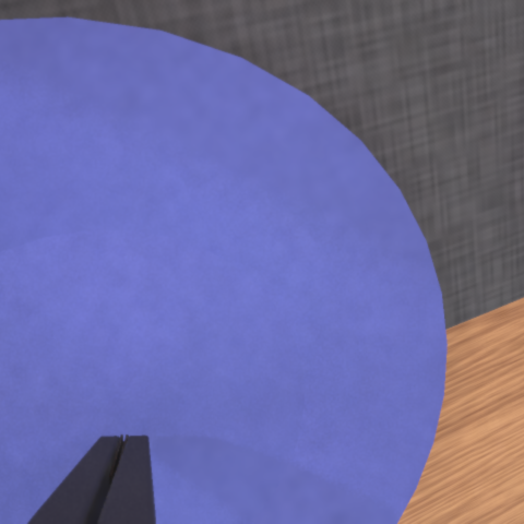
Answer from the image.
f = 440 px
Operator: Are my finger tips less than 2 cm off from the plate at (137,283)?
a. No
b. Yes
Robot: a. No
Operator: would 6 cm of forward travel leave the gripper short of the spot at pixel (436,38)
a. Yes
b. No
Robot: b. No
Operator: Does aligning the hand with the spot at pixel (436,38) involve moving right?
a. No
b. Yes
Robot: b. Yes
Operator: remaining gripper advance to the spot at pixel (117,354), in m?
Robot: 0.011 m
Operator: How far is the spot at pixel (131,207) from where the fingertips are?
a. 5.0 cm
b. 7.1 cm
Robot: b. 7.1 cm
